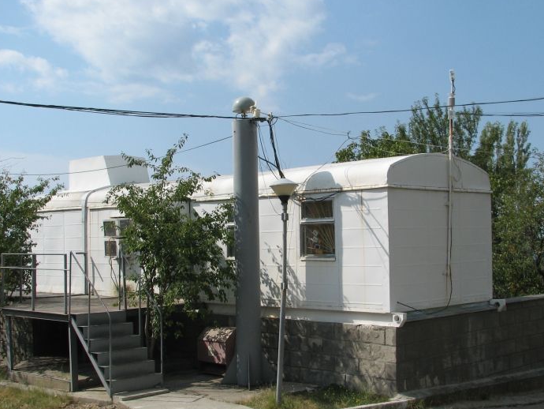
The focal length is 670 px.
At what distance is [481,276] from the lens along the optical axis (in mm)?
12370

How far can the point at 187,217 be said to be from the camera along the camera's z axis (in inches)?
460

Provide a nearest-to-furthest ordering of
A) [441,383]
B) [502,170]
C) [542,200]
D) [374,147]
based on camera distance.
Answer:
[441,383] < [542,200] < [374,147] < [502,170]

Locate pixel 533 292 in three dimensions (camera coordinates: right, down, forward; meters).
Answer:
(6.68, 2.25, 17.02)

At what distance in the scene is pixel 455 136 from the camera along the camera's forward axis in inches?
1274

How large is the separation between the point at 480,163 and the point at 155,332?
24.4 meters

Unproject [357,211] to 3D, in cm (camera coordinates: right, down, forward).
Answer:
(138, 11, 1074)

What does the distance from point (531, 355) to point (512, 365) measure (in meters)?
0.78

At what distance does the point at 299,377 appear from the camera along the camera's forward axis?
37.2ft

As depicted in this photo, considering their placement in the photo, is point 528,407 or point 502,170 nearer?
point 528,407

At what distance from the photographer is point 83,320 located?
11115mm

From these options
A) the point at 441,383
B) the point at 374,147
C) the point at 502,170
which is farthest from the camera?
the point at 502,170

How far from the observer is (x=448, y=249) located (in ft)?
37.8

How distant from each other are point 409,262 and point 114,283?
22.4ft

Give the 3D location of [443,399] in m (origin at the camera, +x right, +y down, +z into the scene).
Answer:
(2.71, 3.07, 10.47)

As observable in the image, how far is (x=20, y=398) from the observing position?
34.9 feet

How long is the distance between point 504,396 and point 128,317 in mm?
7029

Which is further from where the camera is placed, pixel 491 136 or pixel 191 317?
pixel 491 136

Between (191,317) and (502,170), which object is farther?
(502,170)

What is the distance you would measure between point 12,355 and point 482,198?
367 inches

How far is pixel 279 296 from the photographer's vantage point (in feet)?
38.2

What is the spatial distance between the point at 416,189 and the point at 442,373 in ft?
10.0

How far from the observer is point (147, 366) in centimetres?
1089
